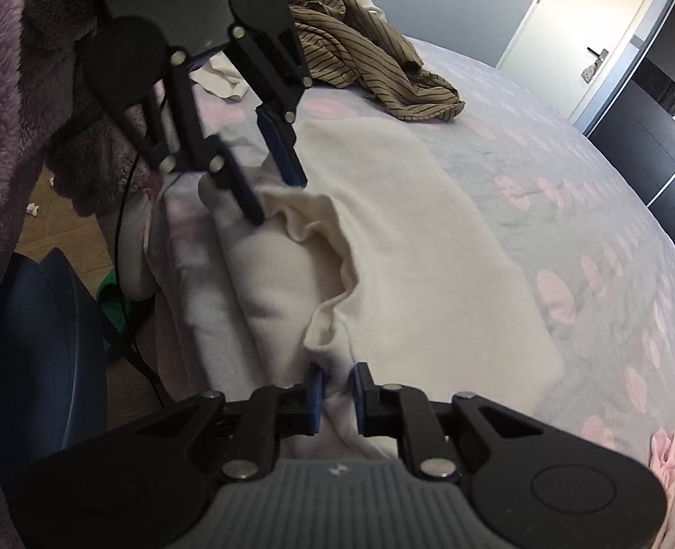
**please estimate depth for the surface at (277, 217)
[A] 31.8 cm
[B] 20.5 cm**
B

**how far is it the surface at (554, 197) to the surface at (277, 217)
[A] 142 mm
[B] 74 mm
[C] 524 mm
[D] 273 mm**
C

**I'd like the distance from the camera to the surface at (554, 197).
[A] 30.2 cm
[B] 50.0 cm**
B

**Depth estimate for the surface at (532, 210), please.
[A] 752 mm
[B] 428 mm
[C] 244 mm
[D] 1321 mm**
B

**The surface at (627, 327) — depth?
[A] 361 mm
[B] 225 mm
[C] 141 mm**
A

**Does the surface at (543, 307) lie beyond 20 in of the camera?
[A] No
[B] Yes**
A

